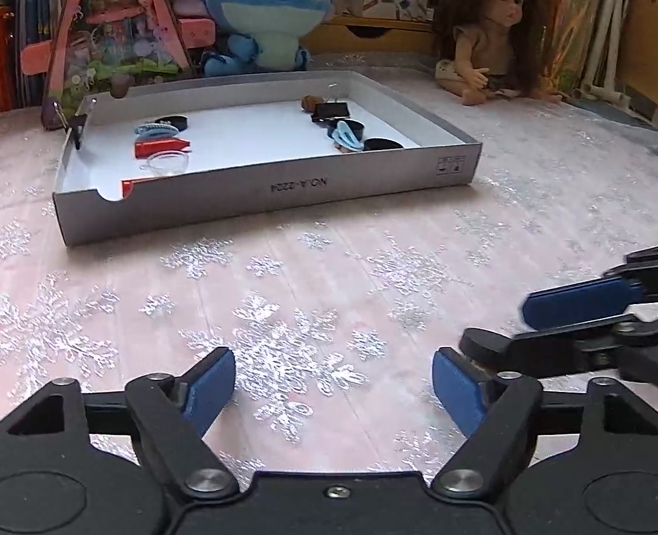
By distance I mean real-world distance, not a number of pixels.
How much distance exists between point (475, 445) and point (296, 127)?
367 mm

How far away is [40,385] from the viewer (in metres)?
0.15

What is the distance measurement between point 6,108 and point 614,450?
2.004 ft

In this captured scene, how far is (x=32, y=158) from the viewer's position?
0.31 meters

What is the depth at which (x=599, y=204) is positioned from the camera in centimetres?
33.3

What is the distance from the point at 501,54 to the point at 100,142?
55.3 cm

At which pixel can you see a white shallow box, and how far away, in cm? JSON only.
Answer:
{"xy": [283, 186], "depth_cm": 26.1}

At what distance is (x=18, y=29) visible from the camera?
37.2 cm

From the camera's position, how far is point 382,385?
0.571 ft

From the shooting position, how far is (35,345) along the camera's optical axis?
0.17 metres

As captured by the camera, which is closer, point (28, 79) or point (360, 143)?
point (360, 143)

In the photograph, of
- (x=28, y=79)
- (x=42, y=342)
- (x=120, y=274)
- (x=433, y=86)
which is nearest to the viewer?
(x=42, y=342)

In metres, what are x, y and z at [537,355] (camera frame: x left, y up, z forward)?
(-0.079, -0.034, 0.150)

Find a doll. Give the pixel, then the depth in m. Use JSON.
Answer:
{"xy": [492, 35], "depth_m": 0.538}

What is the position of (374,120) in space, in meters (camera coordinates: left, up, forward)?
(-0.047, 0.152, 0.428)

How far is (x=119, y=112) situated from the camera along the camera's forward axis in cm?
38.0

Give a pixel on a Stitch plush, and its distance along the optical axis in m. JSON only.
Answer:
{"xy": [268, 3], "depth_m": 0.402}

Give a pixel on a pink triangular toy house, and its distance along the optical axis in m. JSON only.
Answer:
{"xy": [114, 11], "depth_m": 0.356}

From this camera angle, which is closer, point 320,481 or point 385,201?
point 320,481

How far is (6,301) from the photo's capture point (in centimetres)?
18.3

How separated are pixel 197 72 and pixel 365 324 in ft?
1.22
